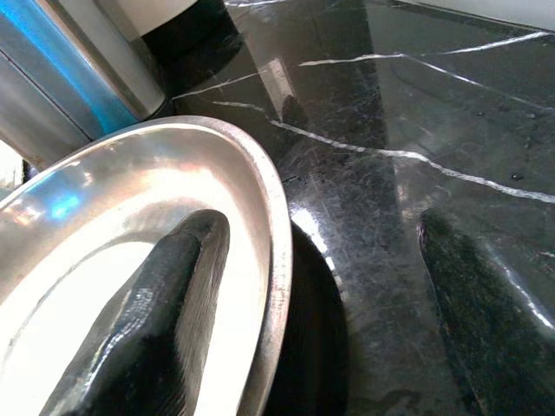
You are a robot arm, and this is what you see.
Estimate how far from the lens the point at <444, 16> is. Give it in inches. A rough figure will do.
Roughly 8in.
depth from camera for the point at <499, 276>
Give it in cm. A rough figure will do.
Maybe 6cm.
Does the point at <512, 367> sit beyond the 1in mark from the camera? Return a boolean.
true
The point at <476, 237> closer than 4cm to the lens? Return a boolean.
false
